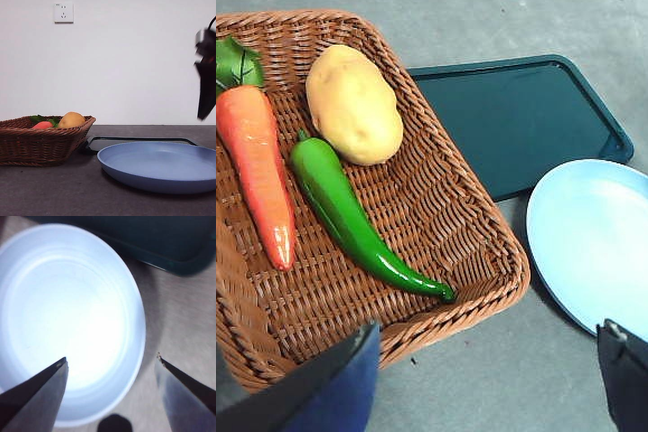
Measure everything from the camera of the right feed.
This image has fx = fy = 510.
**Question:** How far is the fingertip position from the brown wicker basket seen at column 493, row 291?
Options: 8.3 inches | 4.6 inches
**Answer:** 8.3 inches

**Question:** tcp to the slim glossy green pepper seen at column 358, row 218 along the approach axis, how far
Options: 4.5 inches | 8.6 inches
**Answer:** 8.6 inches

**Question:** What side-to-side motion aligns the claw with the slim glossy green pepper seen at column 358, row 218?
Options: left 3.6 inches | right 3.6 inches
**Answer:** left 3.6 inches

